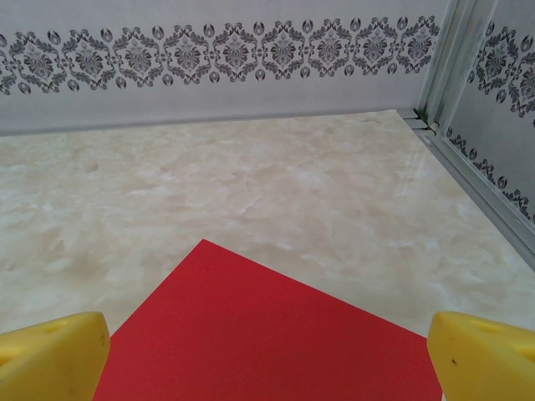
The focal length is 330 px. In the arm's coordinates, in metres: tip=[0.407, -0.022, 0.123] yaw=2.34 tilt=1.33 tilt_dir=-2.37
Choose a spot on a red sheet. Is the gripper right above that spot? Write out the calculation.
Red sheet: at (229, 329)
Spot straight below the gripper: below the picture
Offset right in the picture ~ -0.023 m
Offset up in the picture ~ 0.060 m
Picture right, in the arm's axes = (cos(yaw), sin(yaw)) = (cos(2.34), sin(2.34)) = (-0.696, 0.718)
Picture up, in the arm's axes = (-sin(yaw), cos(yaw)) = (-0.718, -0.696)
Move = offset right * picture right + offset up * picture up = -0.023 * (-0.696, 0.718) + 0.060 * (-0.718, -0.696) = (-0.027, -0.058) m
Target = tip + move = (0.407, -0.022) + (-0.027, -0.058) = (0.380, -0.080) m
Length of the move = sqrt((-0.027)**2 + (-0.058)**2) = 0.064 m
Lined up (within 0.02 m)? 0.064 >= 0.02, so no
